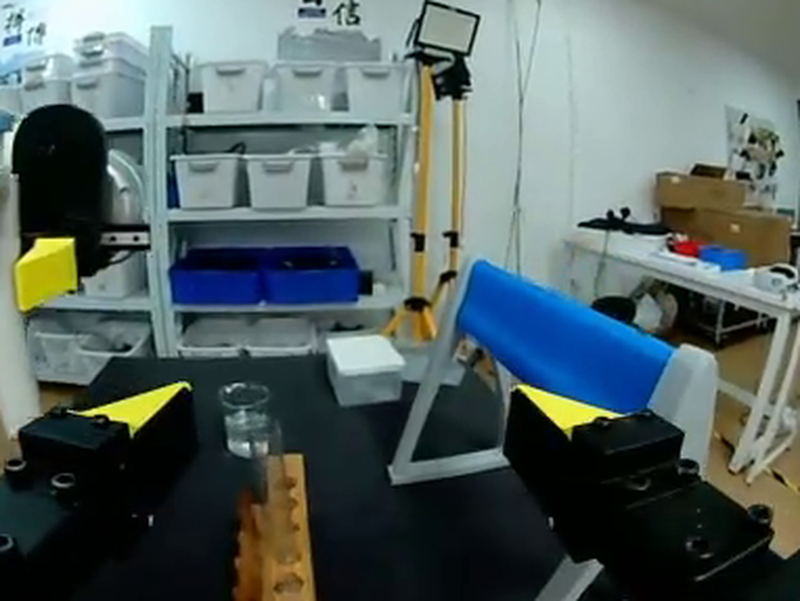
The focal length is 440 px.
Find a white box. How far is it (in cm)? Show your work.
Location: (367, 365)
Edges: (330, 373), (403, 366)
Size in the image = sqrt((403 - 330)^2 + (373 - 366)^2) = 73 px
Real size: about 11.1 cm
Depth = focal length * real size / size in the image = 440 * 11.1 / 73 = 66.9 cm
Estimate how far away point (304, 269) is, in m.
2.21
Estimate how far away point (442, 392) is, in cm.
67.9
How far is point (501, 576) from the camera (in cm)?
29.7
